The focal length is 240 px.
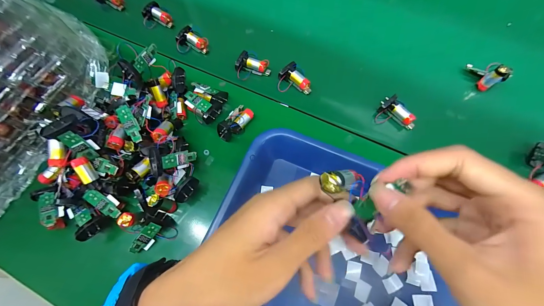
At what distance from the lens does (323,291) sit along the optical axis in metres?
0.262

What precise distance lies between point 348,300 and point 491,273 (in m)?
0.176

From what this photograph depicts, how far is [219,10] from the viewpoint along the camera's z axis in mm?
423

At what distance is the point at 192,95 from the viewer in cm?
32.7

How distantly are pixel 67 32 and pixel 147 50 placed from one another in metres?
0.091

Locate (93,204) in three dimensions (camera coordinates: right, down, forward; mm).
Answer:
(-201, 58, 271)

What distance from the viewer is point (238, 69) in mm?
366

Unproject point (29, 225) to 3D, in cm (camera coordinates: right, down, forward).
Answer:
(-31.1, 9.3, 30.9)

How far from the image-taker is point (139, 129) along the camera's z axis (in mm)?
275

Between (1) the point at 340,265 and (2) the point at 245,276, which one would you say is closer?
(2) the point at 245,276

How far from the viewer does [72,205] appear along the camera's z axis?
10.53 inches

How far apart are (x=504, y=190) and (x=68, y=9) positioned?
0.686 m

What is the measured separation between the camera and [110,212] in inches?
10.81

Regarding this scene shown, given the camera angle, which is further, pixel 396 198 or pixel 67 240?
pixel 67 240

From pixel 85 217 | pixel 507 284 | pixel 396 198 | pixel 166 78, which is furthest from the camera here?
pixel 166 78

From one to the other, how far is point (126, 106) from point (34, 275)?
0.267 metres

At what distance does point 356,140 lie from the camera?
0.326 metres

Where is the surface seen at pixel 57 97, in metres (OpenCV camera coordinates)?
(-0.268, -0.069, 0.300)

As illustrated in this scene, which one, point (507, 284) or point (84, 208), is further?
point (84, 208)

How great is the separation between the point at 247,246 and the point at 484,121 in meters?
0.394

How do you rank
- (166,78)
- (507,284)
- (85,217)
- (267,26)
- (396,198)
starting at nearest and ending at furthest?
(507,284) → (396,198) → (85,217) → (166,78) → (267,26)

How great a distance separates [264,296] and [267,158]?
0.575 ft

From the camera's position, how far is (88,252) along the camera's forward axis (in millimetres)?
371
